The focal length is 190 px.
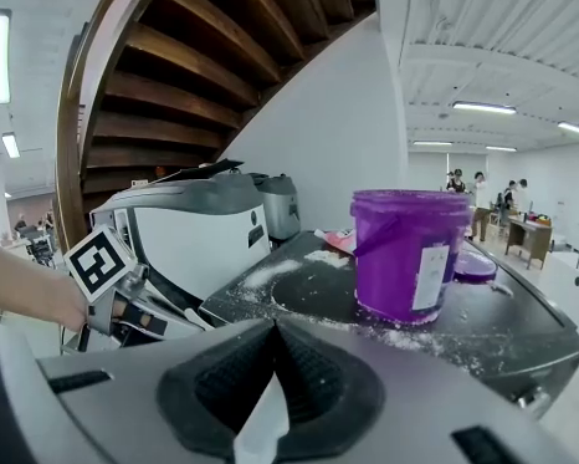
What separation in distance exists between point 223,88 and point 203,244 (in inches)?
49.30

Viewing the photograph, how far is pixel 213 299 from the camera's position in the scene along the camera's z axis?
0.293m

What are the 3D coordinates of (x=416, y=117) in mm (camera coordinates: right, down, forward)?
(2763, -2404, 3237)

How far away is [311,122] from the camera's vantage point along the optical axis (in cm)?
141.7

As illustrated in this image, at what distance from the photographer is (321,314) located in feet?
0.835

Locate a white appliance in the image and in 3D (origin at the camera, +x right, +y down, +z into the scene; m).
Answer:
(199,234), at (-0.244, 0.008, 0.474)

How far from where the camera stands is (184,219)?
0.453 m

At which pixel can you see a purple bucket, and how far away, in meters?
(410, 250), 0.192 meters

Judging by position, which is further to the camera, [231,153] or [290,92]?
[231,153]

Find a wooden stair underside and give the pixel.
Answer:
[234, 20]

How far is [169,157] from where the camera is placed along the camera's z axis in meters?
1.397

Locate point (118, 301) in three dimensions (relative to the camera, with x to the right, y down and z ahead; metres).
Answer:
(-0.178, 0.076, 0.147)

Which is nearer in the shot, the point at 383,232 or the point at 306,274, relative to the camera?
the point at 383,232

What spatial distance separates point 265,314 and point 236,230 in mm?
358

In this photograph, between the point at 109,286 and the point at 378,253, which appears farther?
the point at 378,253

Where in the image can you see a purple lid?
[474,269]

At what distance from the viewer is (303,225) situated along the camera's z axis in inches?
67.48

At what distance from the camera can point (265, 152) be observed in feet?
5.288

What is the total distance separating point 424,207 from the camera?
0.171m

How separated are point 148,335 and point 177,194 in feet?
1.315

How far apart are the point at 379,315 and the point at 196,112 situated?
5.096ft
